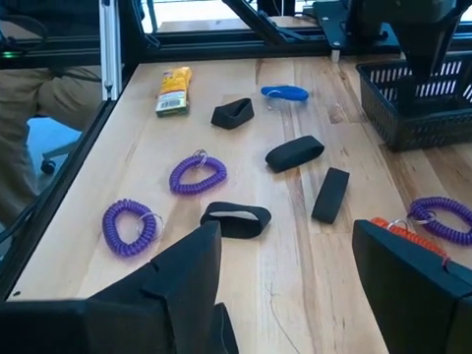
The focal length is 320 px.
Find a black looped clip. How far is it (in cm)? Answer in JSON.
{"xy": [236, 218], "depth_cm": 26.0}
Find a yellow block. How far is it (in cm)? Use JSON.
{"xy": [175, 90], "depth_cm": 40.8}
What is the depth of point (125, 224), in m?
0.274
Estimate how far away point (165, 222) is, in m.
0.277
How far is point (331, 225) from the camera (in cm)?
26.9
